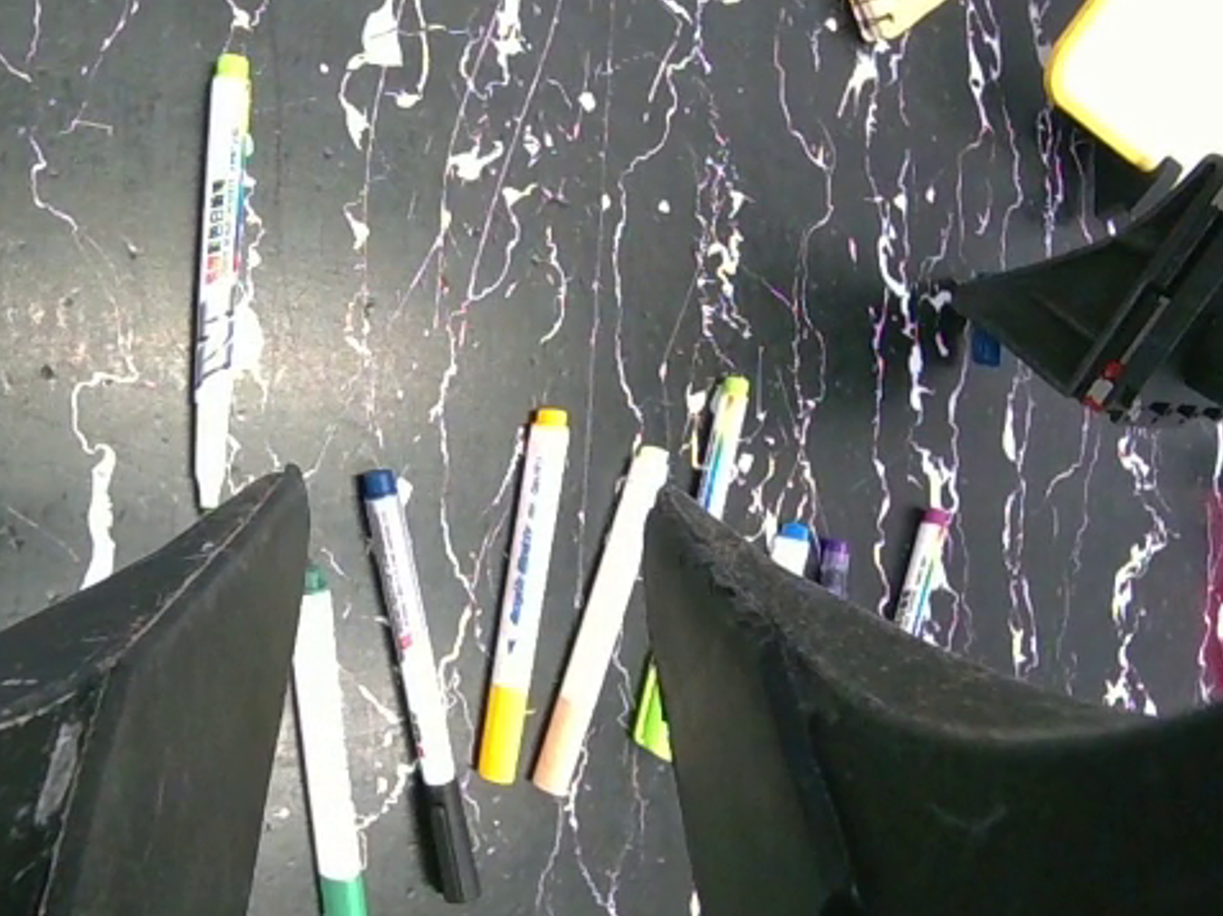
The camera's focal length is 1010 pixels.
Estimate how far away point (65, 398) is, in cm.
27.1
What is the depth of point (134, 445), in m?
0.279
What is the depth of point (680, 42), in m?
0.380
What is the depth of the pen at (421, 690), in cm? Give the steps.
Real size ≈ 14.0 cm
Opposite edges: (377, 469), (464, 902)
Size in pixels = √((464 − 377)² + (902 − 469)²) = 442 px
Distance from the camera = focal length × real size / size in pixels = 1010 × 14.0 / 442 = 32.0 cm
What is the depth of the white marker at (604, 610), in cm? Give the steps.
Real size ≈ 12.2 cm
Opposite edges: (550, 790), (655, 447)
Size in pixels = √((655 − 550)² + (790 − 447)²) = 359 px
Distance from the camera = focal length × real size / size in pixels = 1010 × 12.2 / 359 = 34.3 cm
